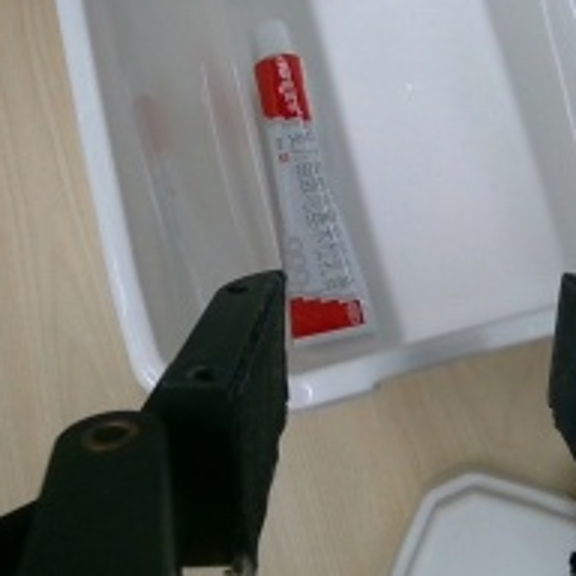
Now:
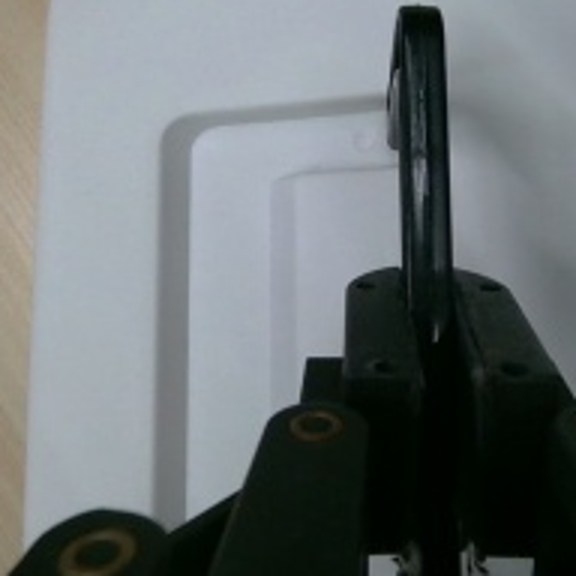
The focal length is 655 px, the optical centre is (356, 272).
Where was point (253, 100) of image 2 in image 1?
out of view
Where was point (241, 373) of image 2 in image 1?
out of view
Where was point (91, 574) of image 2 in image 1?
on the gripper
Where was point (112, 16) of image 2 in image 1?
out of view
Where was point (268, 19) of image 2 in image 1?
out of view
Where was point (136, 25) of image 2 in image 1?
out of view
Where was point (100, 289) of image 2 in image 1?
out of view
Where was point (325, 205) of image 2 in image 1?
out of view
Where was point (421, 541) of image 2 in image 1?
on the gripper
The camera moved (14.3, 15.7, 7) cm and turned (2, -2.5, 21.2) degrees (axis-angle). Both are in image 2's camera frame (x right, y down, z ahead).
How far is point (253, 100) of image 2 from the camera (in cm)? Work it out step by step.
In image 1: out of view, so can't triangulate
Depth by eye ≈ 14.6 cm
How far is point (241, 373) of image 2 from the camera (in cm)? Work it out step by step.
In image 1: out of view, so can't triangulate
Depth by eye ≈ 14.4 cm
